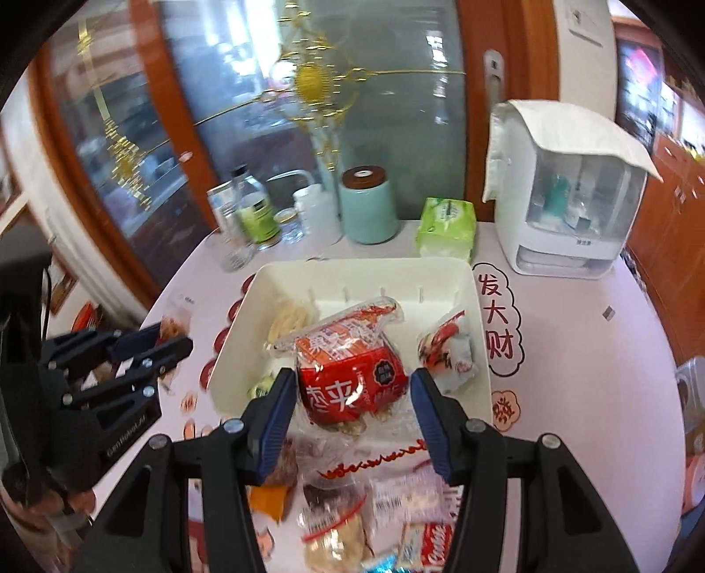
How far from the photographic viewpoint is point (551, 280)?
0.40 m

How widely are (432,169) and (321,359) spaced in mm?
541

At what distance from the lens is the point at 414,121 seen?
1.430 feet

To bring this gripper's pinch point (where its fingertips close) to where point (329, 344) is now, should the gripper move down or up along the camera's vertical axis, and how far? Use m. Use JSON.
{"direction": "up", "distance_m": 0.019}

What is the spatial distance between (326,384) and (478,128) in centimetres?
53.8

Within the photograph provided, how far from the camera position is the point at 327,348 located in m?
0.12

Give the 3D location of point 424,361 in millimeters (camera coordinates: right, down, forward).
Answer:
(84, 68, 303)

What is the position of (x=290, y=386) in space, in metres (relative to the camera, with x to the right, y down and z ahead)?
(-0.026, 0.034, 0.105)

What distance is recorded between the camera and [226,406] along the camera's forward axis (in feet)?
1.00

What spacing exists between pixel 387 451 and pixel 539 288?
14.62 inches

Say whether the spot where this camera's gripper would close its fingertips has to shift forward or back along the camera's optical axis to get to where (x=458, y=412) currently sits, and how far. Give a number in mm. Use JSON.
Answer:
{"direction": "back", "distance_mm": 45}

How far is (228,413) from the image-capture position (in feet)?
0.99

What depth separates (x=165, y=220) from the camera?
110.7 centimetres

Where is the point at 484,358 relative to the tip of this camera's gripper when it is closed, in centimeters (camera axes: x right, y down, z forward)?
(13.5, 2.1, 12.3)

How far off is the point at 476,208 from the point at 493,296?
9.54 inches

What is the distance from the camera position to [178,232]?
1.19m

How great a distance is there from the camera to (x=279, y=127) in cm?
47.3

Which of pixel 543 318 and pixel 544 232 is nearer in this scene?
pixel 544 232

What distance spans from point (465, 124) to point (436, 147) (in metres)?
0.08

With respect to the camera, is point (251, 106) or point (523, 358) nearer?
point (523, 358)

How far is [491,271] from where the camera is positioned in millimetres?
439

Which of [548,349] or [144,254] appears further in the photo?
[144,254]

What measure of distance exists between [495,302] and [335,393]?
0.38m

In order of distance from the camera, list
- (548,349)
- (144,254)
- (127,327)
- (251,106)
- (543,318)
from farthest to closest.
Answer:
(127,327)
(144,254)
(251,106)
(543,318)
(548,349)

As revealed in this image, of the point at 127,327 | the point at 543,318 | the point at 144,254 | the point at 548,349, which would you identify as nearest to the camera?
the point at 548,349

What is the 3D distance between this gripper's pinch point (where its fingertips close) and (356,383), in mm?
21

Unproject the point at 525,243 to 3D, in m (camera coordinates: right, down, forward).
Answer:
(0.273, -0.095, 0.357)
